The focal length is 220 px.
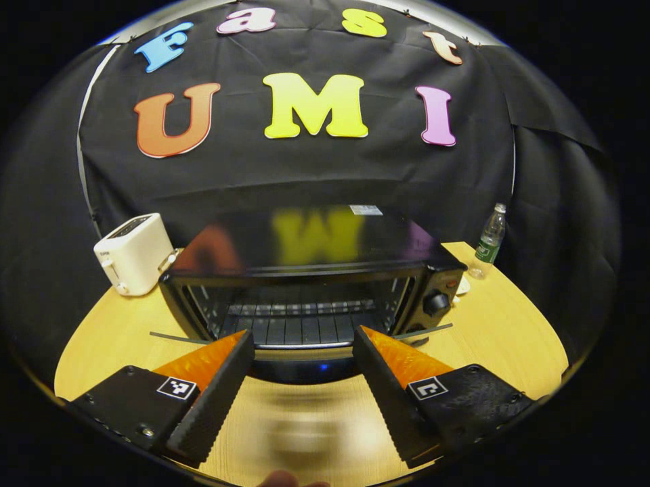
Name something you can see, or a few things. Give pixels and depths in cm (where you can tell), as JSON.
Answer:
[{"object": "oven", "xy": [366, 210], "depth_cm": 31.2}, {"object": "bottle", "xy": [489, 241], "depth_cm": 37.4}, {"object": "table", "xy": [500, 331]}]

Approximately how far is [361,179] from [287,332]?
540mm

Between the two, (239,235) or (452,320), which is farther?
(452,320)

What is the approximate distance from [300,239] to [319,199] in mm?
442

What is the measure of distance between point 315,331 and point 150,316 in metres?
0.33

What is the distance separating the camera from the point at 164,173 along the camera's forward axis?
48.7 cm

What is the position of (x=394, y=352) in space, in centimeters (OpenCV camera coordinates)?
(4.2, 7.2, 10.7)

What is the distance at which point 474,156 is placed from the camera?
0.58m

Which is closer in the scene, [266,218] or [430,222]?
[266,218]

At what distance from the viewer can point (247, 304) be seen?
0.965ft

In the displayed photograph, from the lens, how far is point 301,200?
0.63 m

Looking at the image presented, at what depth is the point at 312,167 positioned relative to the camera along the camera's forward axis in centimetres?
59.7

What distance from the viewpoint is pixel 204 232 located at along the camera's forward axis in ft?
0.83

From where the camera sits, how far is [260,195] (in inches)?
23.73

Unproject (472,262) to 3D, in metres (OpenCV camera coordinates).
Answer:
(0.353, 0.048, 0.426)

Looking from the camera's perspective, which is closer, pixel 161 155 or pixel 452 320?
pixel 452 320

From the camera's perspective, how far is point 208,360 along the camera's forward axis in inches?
3.53

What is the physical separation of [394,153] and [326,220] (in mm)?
502
